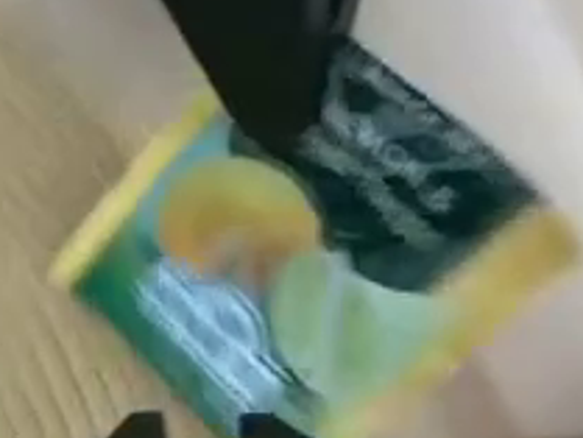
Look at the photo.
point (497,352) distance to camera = 191 millimeters
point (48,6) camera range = 189 millimeters
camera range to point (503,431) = 188 millimeters
